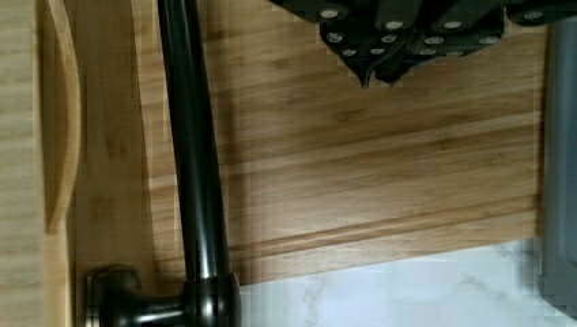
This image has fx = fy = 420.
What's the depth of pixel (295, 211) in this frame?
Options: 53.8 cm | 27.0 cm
27.0 cm

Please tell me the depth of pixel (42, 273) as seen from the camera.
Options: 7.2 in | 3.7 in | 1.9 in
7.2 in

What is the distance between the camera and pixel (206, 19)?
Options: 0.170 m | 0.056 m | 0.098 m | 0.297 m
0.297 m

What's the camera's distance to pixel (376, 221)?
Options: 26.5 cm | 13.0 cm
26.5 cm

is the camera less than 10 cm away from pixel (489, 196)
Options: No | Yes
No

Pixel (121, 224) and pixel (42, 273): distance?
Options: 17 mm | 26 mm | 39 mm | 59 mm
59 mm

